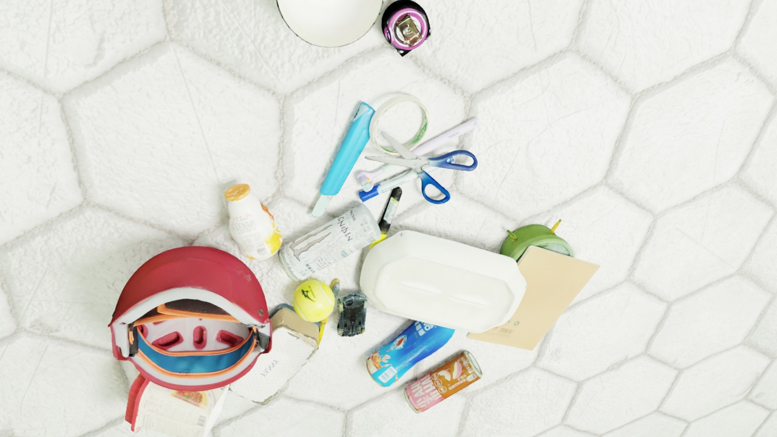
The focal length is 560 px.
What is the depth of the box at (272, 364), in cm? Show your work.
Endpoints: (302, 318), (253, 402)
Actual size ≈ 16.0 cm
Size in the image = √((302 − 253)² + (402 − 318)²) = 97 px
Depth = focal length × actual size ÷ size in the image = 560 × 16.0 ÷ 97 = 92.4 cm
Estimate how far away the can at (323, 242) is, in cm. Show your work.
Endpoints: (284, 270), (375, 219)
Actual size ≈ 15.4 cm
Size in the image = √((375 − 284)² + (270 − 219)²) = 104 px
Depth = focal length × actual size ÷ size in the image = 560 × 15.4 ÷ 104 = 82.9 cm
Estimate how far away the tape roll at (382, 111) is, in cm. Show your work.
Endpoints: (397, 94), (397, 155)
Actual size ≈ 8.2 cm
Size in the image = 155 − 94 = 61 px
Depth = focal length × actual size ÷ size in the image = 560 × 8.2 ÷ 61 = 75.3 cm
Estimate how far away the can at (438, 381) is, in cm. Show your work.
Endpoints: (408, 402), (476, 361)
Actual size ≈ 15.3 cm
Size in the image = √((476 − 408)² + (402 − 361)²) = 79 px
Depth = focal length × actual size ÷ size in the image = 560 × 15.3 ÷ 79 = 108.5 cm
